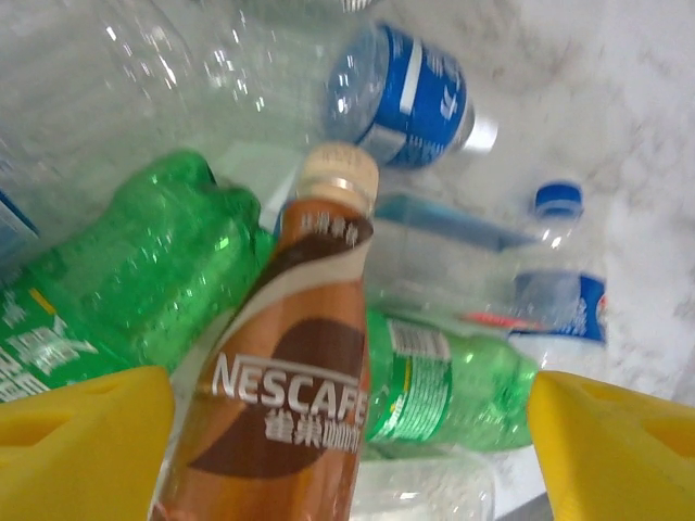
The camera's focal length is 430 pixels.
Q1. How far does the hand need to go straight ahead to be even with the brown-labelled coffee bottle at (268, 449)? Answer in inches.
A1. 0.3 in

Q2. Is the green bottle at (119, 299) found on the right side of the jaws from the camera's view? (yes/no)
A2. No

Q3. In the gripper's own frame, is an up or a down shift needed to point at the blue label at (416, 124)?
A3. Up

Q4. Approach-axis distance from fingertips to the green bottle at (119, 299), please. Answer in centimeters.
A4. 3.8 cm

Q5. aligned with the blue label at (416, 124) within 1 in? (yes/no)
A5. No

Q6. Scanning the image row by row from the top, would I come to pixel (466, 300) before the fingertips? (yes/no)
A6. Yes

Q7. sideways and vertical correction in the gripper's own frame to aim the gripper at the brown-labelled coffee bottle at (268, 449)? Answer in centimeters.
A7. 2.2 cm to the left; 3.0 cm down

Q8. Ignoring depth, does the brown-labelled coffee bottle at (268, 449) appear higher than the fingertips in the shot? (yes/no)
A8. No

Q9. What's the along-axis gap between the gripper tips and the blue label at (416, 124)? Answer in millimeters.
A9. 128 mm

